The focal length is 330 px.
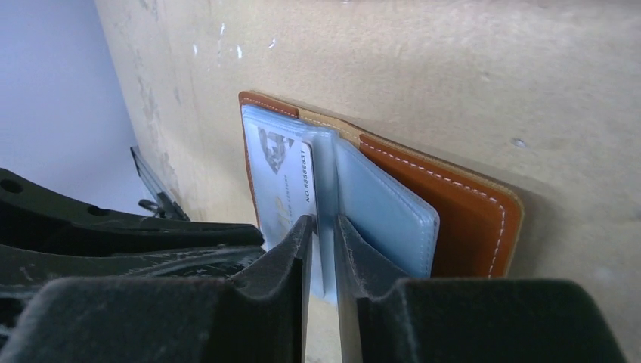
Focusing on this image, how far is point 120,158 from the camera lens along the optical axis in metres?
0.63

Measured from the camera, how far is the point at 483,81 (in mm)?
84

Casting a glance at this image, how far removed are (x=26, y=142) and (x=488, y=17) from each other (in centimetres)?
70.1

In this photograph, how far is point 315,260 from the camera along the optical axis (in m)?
0.16

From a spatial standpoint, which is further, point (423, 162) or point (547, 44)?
point (423, 162)

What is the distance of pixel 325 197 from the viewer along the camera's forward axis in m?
0.14

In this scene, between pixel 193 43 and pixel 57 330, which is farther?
pixel 193 43

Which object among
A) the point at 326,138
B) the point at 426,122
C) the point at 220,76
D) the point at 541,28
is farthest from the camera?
the point at 220,76

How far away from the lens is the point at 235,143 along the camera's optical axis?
0.748 feet

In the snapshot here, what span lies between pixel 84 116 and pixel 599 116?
70.4 cm

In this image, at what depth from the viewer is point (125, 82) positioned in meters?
0.50

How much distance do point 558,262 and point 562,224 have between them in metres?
0.01

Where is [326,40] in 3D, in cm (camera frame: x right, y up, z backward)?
(0.0, 5.6, -12.4)

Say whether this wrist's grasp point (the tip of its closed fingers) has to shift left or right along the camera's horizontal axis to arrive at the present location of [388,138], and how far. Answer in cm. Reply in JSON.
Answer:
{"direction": "right", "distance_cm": 2.3}

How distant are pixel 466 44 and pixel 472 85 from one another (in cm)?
1.0

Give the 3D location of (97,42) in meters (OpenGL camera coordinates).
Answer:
(-0.383, 0.241, -0.542)

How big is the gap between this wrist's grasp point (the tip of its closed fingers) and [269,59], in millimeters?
82

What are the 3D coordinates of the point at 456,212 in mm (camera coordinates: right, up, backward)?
(39, -8, -97)

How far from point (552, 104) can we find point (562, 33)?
0.048 feet

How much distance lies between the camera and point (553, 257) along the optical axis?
84mm

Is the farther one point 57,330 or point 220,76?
point 220,76

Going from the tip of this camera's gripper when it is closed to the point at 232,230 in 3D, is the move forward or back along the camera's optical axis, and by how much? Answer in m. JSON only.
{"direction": "forward", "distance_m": 0.023}

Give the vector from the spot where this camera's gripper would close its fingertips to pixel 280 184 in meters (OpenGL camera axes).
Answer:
(-0.021, 0.017, -0.012)

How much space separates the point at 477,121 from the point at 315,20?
0.07 m

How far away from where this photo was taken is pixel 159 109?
0.38 m

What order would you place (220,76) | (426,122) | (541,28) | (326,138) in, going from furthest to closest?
(220,76), (326,138), (426,122), (541,28)

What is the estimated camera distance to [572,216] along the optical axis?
0.253ft
